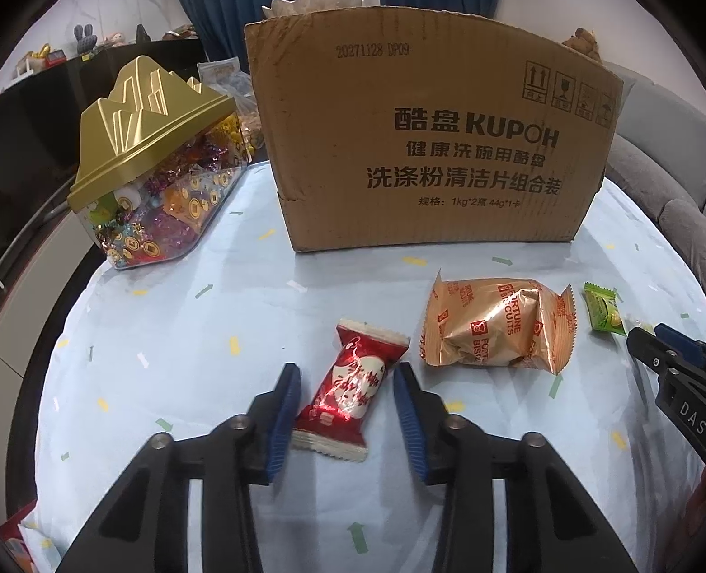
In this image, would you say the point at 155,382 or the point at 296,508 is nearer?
the point at 296,508

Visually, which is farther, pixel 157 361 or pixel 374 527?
pixel 157 361

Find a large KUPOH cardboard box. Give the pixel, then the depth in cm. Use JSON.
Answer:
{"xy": [430, 137], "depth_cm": 12.6}

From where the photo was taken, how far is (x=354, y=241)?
0.589 feet

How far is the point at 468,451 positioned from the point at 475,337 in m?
0.054

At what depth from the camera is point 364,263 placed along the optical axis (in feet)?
0.579

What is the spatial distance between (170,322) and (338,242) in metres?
0.125

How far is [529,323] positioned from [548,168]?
110mm

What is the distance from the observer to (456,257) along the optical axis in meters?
0.175

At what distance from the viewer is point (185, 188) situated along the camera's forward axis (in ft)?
0.630

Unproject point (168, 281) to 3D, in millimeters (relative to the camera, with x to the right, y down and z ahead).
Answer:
(-144, -6, 183)

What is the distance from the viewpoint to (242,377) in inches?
5.03

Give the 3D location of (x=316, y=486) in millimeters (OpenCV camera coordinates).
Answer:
(-14, 82, 91)

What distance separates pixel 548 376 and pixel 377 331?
0.095 metres

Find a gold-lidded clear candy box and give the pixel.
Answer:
(156,174)

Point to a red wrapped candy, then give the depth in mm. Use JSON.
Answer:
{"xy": [350, 390], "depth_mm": 104}

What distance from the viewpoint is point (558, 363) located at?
86 millimetres

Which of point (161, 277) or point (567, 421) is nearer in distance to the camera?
point (567, 421)

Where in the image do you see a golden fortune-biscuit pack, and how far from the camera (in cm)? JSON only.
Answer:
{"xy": [494, 329], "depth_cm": 10.3}

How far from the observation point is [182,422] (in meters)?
0.110

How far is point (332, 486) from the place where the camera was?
0.299 ft
